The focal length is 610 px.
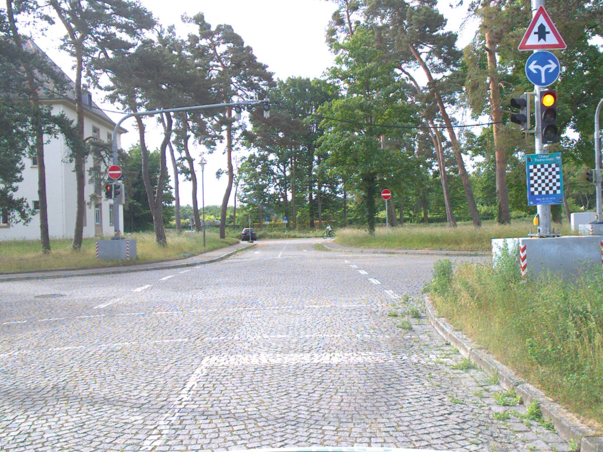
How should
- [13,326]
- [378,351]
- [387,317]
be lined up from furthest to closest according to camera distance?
1. [13,326]
2. [387,317]
3. [378,351]

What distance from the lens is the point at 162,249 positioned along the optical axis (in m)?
32.9

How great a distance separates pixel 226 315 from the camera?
10589 millimetres

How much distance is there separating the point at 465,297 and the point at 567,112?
3124 centimetres

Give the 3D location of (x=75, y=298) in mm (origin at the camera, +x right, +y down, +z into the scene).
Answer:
(-5420, 1657, 14689)

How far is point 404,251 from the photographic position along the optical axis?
31920mm

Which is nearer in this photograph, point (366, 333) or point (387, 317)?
point (366, 333)

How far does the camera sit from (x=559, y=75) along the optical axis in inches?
408

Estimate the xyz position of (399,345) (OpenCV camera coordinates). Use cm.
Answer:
(124, 145, 772)

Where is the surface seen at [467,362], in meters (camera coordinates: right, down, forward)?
(1.84, 1.44, 6.73)

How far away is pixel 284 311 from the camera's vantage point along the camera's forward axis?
36.0 feet

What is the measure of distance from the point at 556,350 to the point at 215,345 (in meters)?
4.19

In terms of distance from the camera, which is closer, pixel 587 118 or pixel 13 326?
pixel 13 326

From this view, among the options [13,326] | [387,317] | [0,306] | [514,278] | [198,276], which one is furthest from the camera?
[198,276]

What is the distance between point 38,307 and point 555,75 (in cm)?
1139

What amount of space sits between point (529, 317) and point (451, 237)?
84.0 ft

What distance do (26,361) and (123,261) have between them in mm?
19588

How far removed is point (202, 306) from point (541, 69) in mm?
7476

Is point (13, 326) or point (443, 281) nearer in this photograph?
point (443, 281)

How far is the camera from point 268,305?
11.7 meters

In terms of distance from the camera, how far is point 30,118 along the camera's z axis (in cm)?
2494

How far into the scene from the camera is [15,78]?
24.8m

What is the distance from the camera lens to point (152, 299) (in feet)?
44.7
